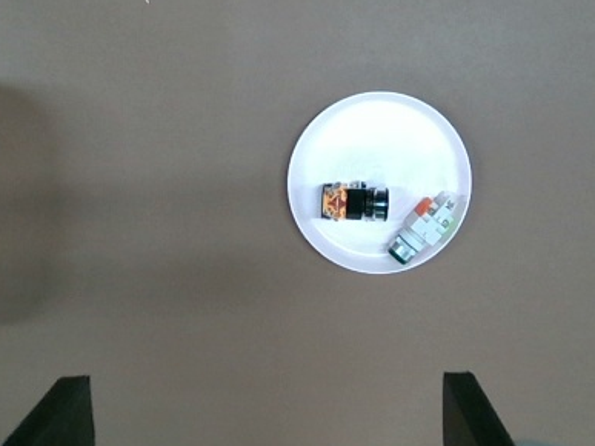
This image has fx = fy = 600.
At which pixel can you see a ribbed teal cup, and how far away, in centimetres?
There isn't a ribbed teal cup in this view.
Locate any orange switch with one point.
(354,202)
